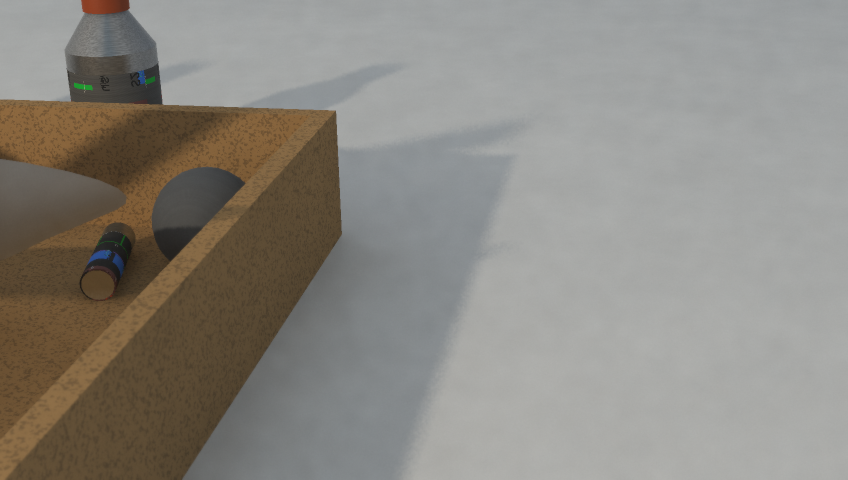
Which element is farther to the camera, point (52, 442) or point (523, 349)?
point (523, 349)

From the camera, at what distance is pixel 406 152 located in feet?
2.72

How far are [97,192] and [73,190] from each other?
0.65 inches

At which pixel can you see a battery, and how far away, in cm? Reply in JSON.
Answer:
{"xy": [108, 262], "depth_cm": 60.3}

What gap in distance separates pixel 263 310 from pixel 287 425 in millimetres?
74

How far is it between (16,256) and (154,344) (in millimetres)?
272

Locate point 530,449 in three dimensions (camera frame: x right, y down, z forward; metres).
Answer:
(0.043, 0.084, 0.469)

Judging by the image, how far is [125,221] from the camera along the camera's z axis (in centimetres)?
69.6

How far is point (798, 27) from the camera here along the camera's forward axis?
118.8 cm

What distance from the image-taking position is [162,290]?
17.19 inches

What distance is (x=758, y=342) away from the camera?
0.55 m

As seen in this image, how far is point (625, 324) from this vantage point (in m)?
0.57

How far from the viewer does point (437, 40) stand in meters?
1.16

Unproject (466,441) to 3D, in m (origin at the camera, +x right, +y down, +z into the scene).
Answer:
(0.017, 0.082, 0.476)

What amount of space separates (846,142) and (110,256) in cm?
52.0

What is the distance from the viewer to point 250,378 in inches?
20.78

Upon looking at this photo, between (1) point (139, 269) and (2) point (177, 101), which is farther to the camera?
(2) point (177, 101)

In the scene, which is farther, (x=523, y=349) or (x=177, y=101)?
(x=177, y=101)
